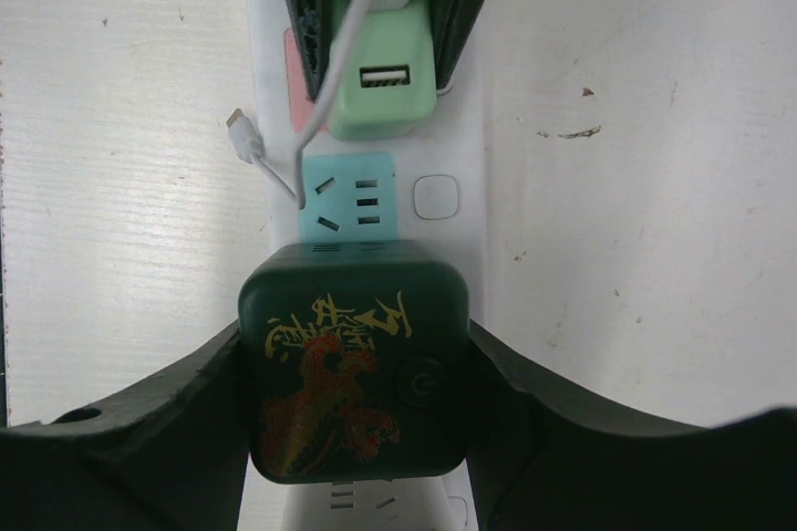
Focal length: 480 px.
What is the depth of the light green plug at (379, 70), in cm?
11.7
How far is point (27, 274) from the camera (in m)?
0.196
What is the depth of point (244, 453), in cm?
12.3
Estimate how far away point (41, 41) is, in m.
0.181
